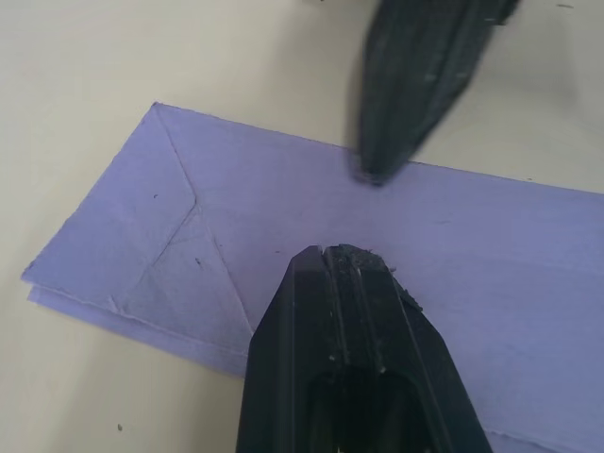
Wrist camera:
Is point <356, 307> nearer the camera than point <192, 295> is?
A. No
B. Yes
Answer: B. Yes
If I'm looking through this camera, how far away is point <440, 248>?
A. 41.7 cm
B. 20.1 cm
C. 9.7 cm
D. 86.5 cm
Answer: C. 9.7 cm
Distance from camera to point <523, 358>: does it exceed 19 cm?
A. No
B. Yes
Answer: A. No
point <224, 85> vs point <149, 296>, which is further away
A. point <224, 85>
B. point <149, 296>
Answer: A. point <224, 85>
